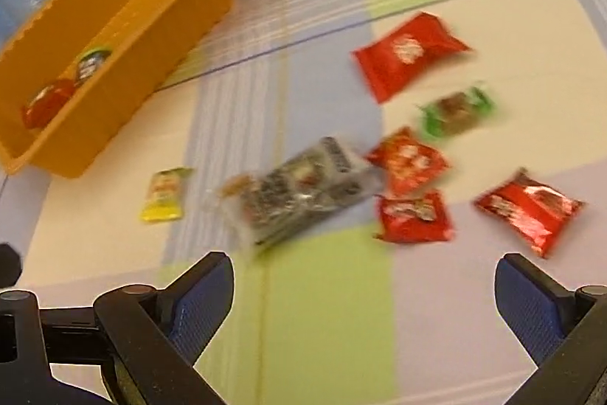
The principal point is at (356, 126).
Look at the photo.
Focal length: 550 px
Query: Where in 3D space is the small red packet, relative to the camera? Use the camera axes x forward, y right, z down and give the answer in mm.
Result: (270, 25, 42)
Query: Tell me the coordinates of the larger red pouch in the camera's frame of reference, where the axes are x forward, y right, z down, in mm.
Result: (342, 27, -47)
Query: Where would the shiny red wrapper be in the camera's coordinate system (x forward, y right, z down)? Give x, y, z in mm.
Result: (253, 78, 37)
